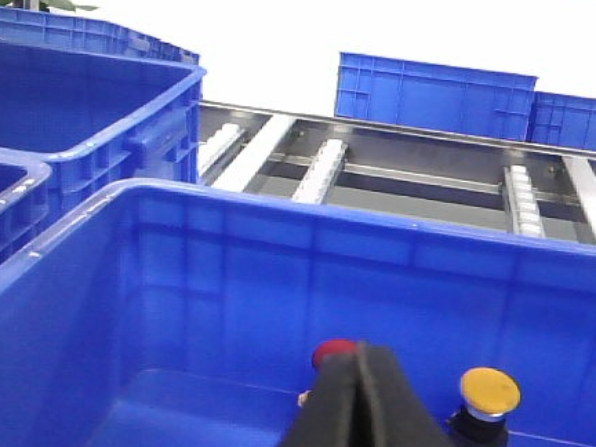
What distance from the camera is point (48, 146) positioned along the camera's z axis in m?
0.833

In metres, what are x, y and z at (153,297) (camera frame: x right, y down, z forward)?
(-0.103, 0.053, 0.499)

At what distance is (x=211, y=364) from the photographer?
51.4 centimetres

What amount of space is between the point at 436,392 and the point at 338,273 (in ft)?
0.376

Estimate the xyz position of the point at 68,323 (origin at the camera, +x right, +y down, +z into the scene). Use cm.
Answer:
(-13.4, 5.8, 41.1)

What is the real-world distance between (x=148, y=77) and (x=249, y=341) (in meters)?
0.389

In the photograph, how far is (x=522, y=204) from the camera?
0.869 metres

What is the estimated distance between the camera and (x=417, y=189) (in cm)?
103.6

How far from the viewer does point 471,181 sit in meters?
1.025

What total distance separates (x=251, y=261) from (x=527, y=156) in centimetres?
65.0

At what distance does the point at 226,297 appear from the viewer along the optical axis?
485 mm

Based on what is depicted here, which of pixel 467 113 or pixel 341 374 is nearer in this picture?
pixel 341 374

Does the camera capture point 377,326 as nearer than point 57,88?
Yes

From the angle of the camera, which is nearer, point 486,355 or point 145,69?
point 486,355

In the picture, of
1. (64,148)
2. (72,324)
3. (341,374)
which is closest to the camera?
(341,374)

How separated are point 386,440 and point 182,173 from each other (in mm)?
687

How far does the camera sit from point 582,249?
41.8cm

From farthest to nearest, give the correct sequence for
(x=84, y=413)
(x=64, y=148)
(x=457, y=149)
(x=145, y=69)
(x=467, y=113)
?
(x=467, y=113) > (x=457, y=149) > (x=64, y=148) > (x=145, y=69) > (x=84, y=413)

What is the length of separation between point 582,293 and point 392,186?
2.069ft

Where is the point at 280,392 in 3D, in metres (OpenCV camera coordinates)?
(-0.012, 0.126, 0.507)

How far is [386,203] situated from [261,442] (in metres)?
0.601

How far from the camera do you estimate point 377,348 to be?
11.4 centimetres

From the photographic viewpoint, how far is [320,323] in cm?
47.6
